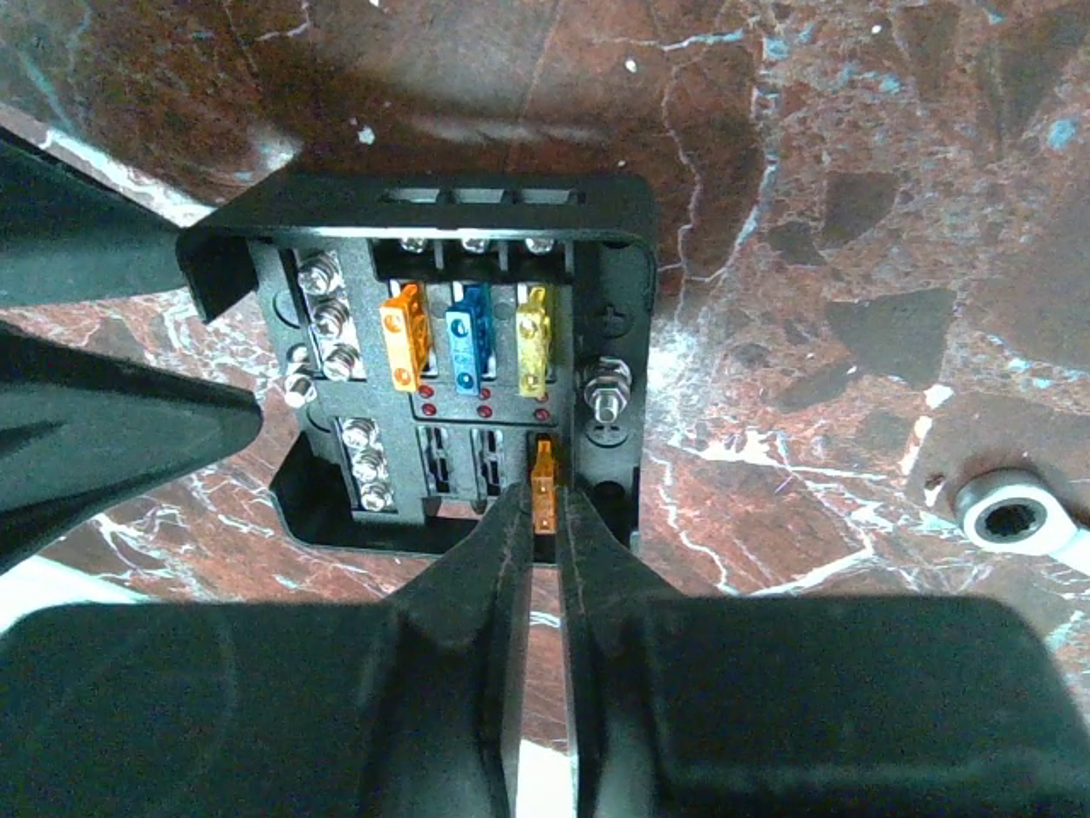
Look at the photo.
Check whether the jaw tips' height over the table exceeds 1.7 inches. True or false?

False.

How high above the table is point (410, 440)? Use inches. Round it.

Around 1 inch.

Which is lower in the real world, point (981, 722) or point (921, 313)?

Point (921, 313).

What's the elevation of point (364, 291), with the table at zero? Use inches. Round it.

Around 1 inch.

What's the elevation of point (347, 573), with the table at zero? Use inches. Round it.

Around 0 inches.

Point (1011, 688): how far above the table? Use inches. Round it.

Around 5 inches.

